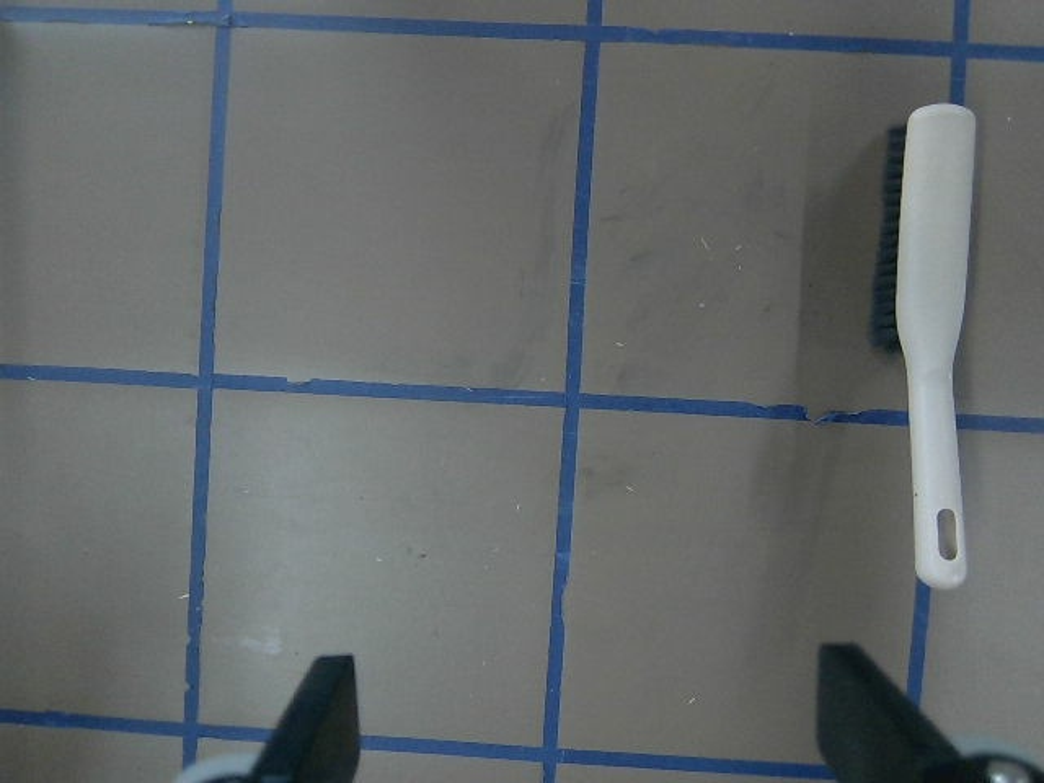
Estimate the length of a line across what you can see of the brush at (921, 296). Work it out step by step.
Real span ≈ 26.6 cm
Edges: (916, 574), (925, 106)
Apparent span = √((925 - 916)² + (574 - 106)²) = 468 px
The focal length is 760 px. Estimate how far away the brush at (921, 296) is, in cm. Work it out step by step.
Distance from the camera = focal length · real span / apparent span = 760 · 26.6 / 468 = 43.2 cm
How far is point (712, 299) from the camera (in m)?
0.492
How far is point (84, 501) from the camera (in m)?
0.510
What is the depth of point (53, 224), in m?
0.503
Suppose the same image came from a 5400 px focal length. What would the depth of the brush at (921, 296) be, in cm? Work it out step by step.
Distance from the camera = focal length · real span / apparent span = 5400 · 26.6 / 468 = 306.9 cm
